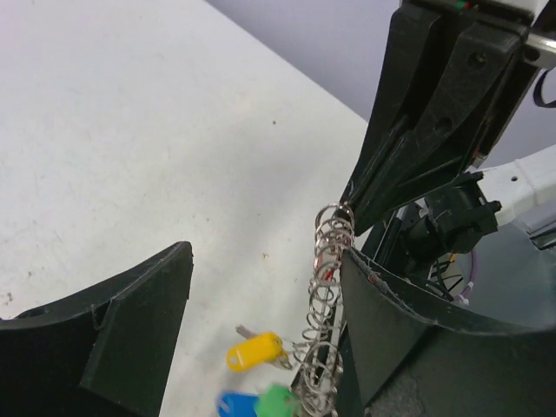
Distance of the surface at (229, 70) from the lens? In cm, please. 62.2cm
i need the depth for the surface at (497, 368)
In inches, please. 1.9in
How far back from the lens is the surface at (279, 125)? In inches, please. 23.2in
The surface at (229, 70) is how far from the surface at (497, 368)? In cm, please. 65.0cm
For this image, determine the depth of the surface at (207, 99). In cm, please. 55.6cm
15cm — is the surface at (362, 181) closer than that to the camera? no
